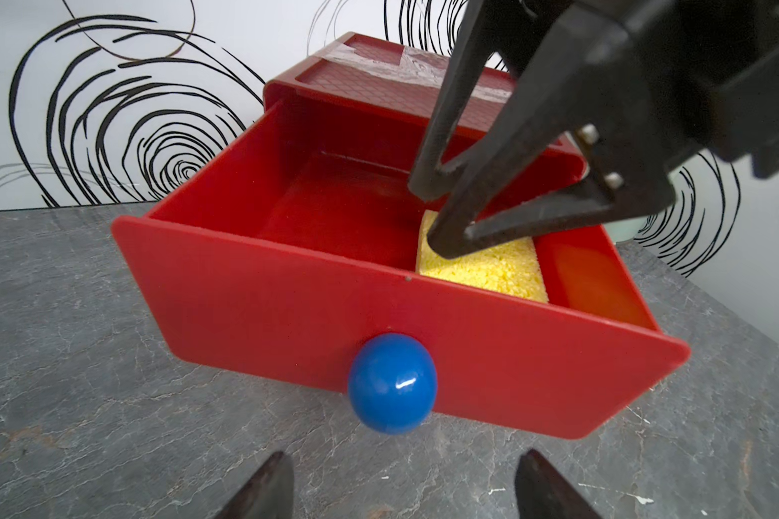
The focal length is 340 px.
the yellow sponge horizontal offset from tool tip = right 2.0 inches
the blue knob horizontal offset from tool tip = left 0.1 inches
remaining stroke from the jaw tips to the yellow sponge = 3.7 inches
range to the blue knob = 4.2 inches
